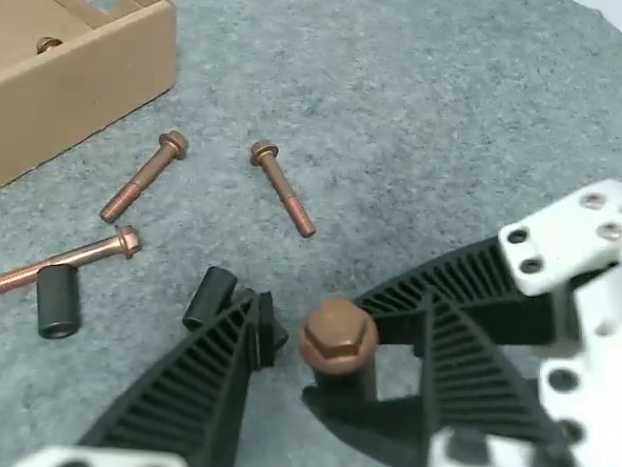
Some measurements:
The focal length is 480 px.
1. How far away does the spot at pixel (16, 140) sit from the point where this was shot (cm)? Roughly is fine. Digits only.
21
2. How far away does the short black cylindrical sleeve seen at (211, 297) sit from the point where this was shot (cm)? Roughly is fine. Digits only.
21
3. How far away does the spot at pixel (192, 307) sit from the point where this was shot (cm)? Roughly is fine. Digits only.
21
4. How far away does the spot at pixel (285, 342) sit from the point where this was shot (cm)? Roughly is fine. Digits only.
23
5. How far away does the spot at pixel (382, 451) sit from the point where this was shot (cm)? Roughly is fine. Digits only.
11
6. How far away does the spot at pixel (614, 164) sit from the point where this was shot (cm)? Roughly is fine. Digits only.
36
